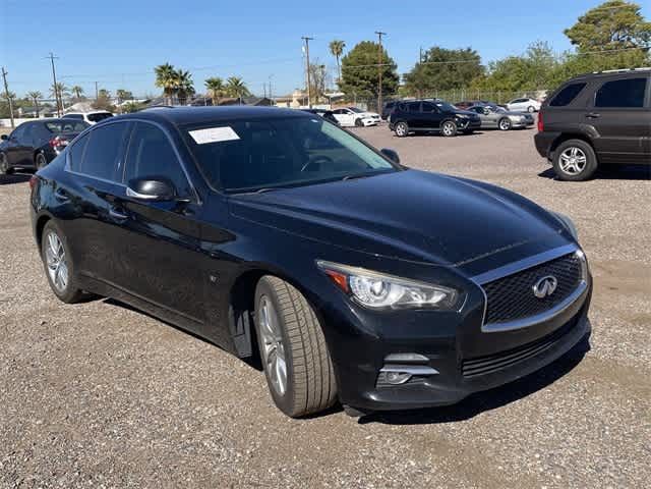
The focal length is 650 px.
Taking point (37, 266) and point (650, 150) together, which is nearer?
point (37, 266)

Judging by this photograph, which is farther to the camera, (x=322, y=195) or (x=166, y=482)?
(x=322, y=195)

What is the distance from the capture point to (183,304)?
13.0ft

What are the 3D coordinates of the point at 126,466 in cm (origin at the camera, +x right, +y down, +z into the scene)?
(-94, 105, 309)

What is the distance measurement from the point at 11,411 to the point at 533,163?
13038mm

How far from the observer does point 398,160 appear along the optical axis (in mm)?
5066

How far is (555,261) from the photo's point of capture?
3.28 meters

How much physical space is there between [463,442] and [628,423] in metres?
0.85

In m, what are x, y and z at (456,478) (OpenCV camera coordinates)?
(0.57, 1.02, 2.85)

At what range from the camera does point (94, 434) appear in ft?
11.2

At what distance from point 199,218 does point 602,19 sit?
286ft

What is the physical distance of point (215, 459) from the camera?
10.2 feet

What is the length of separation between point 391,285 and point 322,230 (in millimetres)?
483

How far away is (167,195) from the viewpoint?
3.86 m

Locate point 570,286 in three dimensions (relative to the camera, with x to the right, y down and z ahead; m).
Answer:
(1.26, 0.22, 3.37)

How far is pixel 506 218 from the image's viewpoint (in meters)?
3.54

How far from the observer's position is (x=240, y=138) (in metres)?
4.25

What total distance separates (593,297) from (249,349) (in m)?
2.93

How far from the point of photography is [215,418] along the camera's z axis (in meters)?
3.52

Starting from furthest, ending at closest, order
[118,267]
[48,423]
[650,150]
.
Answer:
[650,150] → [118,267] → [48,423]

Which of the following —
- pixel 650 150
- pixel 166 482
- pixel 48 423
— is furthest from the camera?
pixel 650 150

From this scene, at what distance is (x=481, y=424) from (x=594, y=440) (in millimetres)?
525
